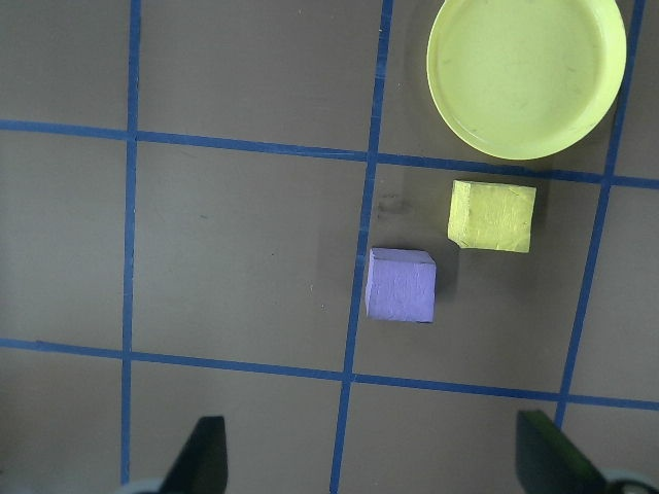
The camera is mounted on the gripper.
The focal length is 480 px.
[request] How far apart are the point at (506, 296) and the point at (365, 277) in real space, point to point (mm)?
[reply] Roughly 150 mm.
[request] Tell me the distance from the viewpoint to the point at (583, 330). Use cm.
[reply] The depth is 50.6 cm.
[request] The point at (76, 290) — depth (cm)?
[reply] It's about 51.2 cm away.
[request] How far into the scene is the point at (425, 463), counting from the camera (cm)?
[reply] Looks like 54.1 cm.
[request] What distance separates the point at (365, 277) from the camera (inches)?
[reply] 19.7 in from the camera.
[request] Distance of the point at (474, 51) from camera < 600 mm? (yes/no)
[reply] yes
